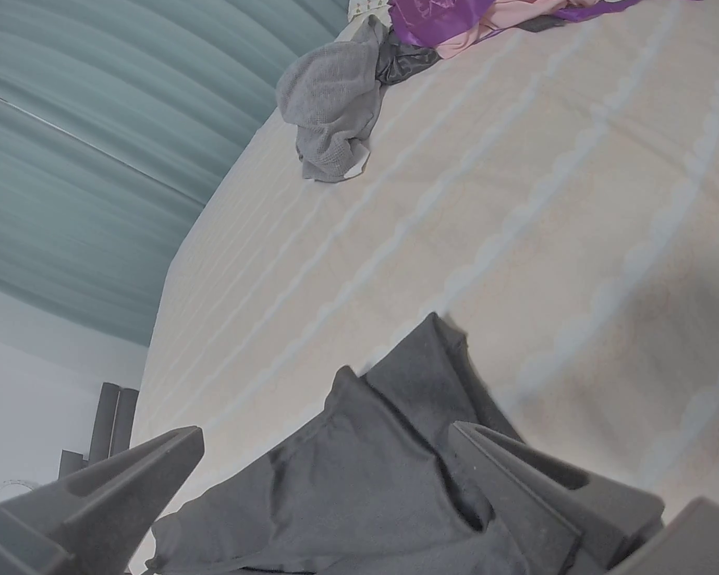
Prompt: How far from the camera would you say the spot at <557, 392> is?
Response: 4.8 in

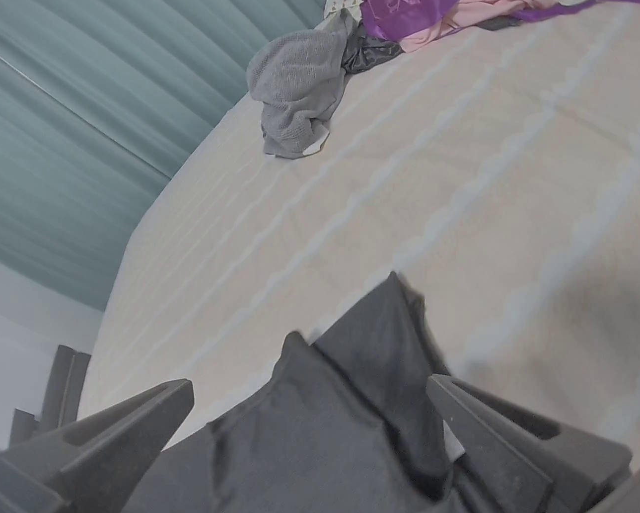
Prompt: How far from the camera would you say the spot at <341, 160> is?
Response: 10.7 in

